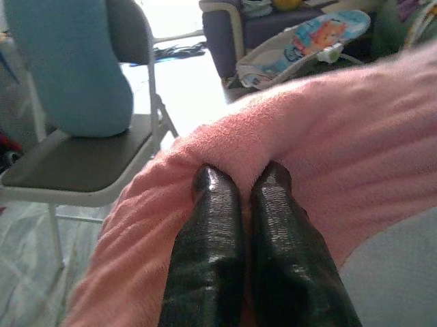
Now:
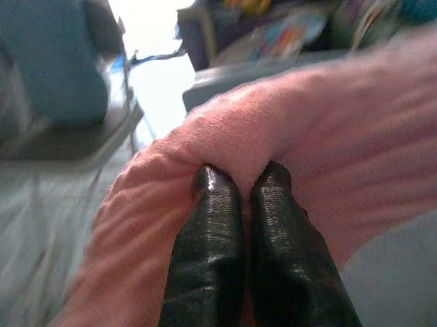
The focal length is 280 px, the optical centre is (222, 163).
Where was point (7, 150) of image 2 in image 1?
[21, 168]
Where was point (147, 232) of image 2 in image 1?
moved
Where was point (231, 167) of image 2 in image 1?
moved
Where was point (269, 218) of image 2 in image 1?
on the gripper
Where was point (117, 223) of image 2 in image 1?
moved
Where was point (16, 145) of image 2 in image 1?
[31, 162]
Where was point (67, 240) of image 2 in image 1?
[84, 260]
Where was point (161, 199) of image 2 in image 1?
moved
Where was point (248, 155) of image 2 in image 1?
moved
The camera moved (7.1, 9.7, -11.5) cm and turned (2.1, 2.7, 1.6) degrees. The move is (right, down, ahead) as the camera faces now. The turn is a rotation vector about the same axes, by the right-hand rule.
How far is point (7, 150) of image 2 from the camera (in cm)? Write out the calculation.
Same point in image 1: (21, 168)
Lens distortion: small
Corrected for the turn = (21, 168) rotated by (-2.1, -2.7, -1.6) degrees = (0, 185)
Parallax in y = 185 − 150 = 35 px
Pixels from centre = 185 − 163 = 22 px
Depth = (focal length × move down − pixels from centre × move ahead) ÷ parallax = (280 × 9.7 − 22 × (-11.5)) ÷ 35 = (2716 − (-253)) ÷ 35 = 2969 ÷ 35 = 84.8 cm
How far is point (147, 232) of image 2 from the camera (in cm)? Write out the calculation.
Same point in image 1: it moved, so can't triangulate
Estimated depth ≈ 10.2 cm
